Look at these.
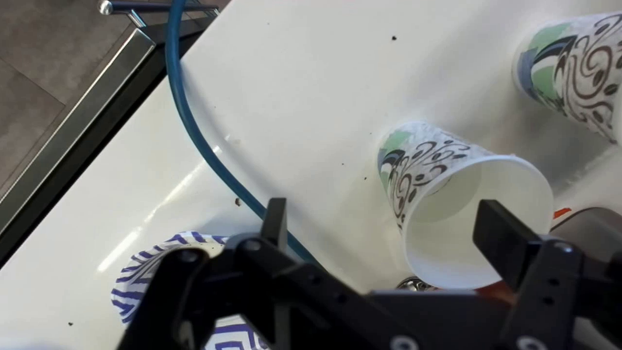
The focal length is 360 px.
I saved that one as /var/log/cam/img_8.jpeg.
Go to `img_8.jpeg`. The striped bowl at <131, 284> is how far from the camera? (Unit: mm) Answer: 291 mm
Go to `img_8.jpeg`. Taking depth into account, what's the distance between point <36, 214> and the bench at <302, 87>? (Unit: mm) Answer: 298 mm
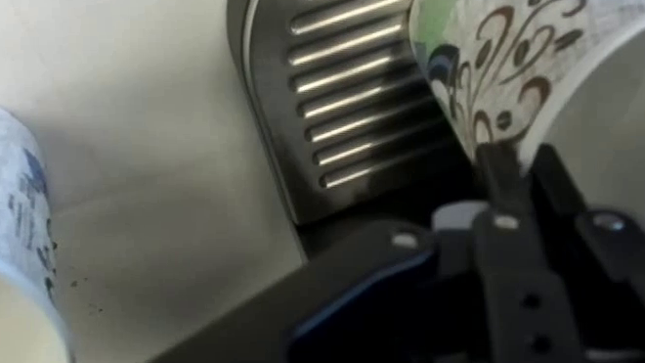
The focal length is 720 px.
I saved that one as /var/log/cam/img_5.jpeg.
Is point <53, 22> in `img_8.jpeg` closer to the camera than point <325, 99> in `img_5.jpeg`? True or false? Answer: false
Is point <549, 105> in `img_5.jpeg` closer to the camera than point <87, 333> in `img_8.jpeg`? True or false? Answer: true
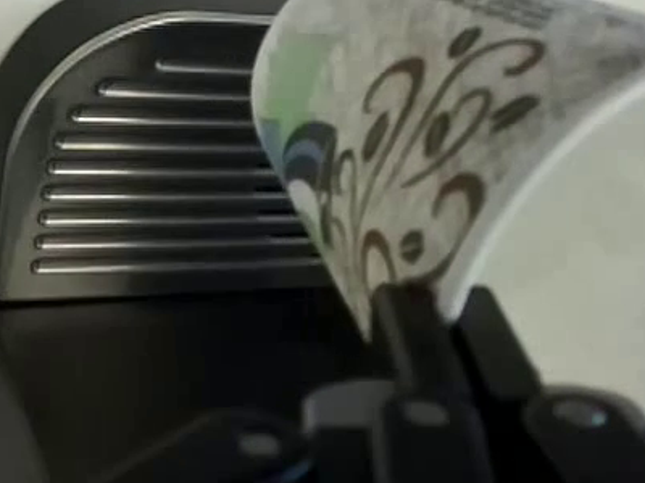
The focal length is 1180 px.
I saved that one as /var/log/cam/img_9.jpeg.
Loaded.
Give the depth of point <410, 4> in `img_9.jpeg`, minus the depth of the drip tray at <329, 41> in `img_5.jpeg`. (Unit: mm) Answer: -37 mm
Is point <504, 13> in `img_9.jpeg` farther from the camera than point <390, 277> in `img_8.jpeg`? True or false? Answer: false
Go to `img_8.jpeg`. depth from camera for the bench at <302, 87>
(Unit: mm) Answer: 268 mm
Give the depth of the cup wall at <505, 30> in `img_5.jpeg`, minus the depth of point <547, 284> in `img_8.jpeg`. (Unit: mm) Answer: 95 mm
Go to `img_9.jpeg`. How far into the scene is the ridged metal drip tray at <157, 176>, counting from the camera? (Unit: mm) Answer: 437 mm
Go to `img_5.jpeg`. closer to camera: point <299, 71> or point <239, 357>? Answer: point <239, 357>
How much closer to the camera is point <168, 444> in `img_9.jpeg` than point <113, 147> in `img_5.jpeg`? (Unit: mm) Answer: 175 mm
